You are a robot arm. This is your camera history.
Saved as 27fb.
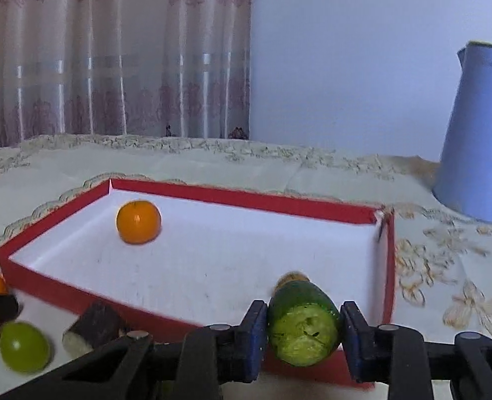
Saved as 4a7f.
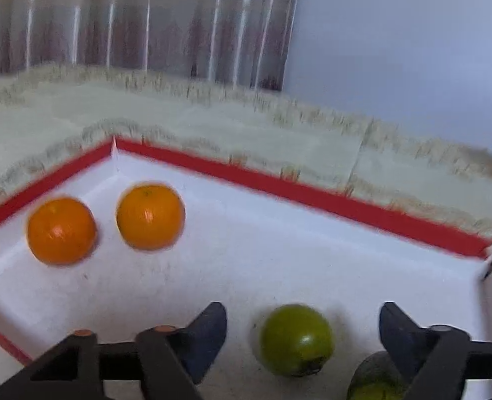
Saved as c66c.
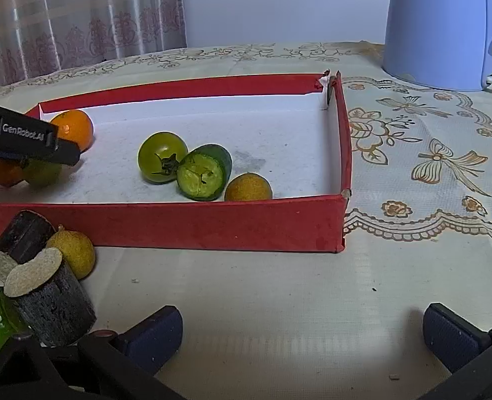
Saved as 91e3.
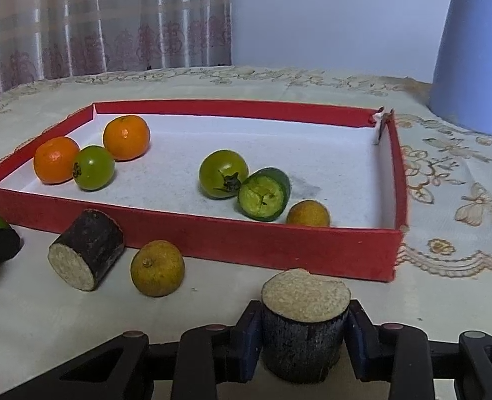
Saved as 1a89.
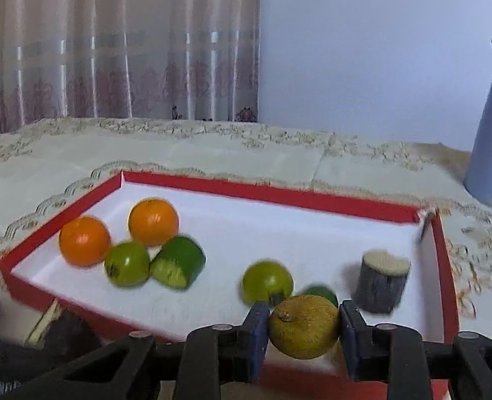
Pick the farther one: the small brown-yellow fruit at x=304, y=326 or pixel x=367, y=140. pixel x=367, y=140
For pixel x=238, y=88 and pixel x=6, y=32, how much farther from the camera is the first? 0.617 m
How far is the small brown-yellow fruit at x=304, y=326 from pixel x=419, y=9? 1.082 m
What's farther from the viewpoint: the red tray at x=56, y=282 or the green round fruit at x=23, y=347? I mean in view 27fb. the red tray
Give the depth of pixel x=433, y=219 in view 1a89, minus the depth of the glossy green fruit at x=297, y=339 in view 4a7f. 0.139 m
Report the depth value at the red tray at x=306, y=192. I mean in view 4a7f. 0.257 m
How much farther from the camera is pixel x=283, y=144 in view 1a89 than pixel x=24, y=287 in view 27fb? 0.306 m
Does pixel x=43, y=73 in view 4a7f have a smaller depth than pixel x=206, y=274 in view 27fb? nope
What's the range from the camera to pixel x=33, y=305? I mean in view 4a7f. 0.182 m
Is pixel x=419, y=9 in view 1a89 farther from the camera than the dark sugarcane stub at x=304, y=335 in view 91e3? yep
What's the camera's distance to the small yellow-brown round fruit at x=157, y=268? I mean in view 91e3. 0.181 m
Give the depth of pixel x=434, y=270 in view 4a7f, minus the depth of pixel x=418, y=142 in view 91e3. -0.123 m
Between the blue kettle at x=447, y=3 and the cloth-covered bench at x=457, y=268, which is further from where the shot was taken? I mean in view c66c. the blue kettle
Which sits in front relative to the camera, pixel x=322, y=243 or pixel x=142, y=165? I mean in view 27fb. pixel x=322, y=243
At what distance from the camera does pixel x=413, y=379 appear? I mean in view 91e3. 0.063 m
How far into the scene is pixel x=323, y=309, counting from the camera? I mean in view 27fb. 0.120 m
